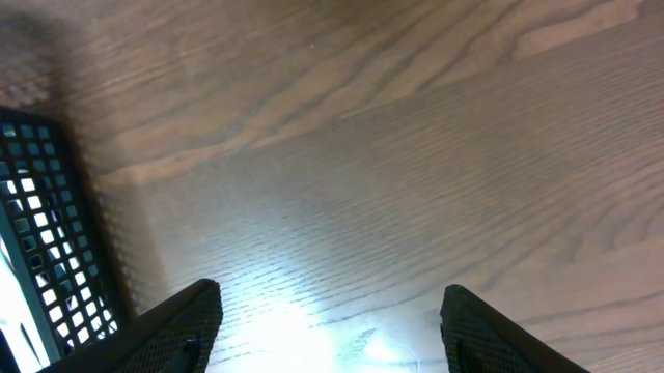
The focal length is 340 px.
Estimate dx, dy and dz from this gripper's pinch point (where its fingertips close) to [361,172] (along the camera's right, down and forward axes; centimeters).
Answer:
(2.7, -4.5, 18.3)

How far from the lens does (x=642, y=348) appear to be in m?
0.30

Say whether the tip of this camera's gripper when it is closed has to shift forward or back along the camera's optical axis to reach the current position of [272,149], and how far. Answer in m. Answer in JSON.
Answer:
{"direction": "forward", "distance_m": 0.180}

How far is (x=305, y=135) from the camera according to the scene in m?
0.27

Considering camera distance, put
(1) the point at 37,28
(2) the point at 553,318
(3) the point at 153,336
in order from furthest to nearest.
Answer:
(2) the point at 553,318 > (1) the point at 37,28 > (3) the point at 153,336

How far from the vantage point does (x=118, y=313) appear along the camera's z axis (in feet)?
0.91

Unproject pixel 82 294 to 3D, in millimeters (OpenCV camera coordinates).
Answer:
(-180, 80, 243)

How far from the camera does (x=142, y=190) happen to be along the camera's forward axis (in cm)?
27.8

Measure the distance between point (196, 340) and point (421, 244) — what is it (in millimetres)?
229

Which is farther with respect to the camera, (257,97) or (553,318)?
(553,318)

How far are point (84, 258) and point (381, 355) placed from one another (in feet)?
0.84

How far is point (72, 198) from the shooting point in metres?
0.26

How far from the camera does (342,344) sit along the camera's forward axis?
0.974 ft

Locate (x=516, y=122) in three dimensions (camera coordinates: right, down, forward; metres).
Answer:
(0.153, -0.051, 0.273)

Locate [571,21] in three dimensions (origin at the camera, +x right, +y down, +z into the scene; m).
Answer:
(0.192, -0.130, 0.264)

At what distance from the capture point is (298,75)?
0.879 ft

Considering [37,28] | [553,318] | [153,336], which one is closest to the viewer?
[153,336]

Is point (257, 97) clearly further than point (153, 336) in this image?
Yes

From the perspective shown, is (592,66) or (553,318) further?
(553,318)

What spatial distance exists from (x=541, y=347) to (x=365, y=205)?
221mm

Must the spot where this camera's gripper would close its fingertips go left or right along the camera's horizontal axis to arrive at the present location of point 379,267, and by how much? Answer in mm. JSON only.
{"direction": "right", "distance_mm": 43}

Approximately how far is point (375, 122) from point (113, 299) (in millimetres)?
259

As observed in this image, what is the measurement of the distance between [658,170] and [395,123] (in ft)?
0.73

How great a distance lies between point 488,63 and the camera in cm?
26.8

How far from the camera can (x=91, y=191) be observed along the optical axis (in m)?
0.28

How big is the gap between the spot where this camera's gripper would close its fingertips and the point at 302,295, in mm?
207
